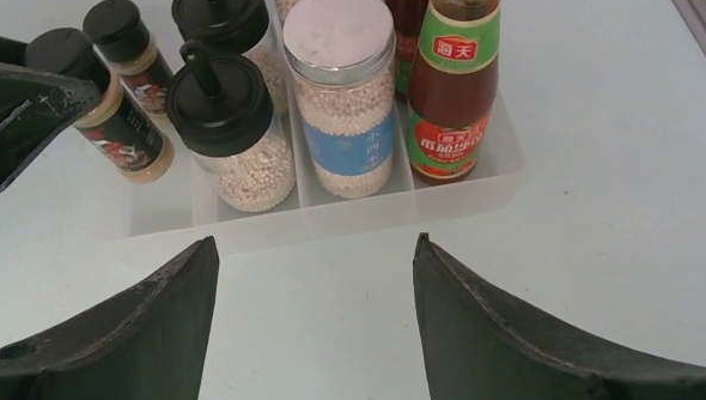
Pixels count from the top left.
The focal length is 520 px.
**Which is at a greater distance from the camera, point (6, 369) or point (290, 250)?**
Point (290, 250)

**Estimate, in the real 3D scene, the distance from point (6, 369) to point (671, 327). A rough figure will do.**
About 38 cm

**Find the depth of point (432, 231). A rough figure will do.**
About 37 cm

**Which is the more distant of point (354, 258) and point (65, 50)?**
Point (354, 258)

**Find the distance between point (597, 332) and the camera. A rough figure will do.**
About 34 cm

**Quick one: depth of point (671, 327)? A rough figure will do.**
About 34 cm

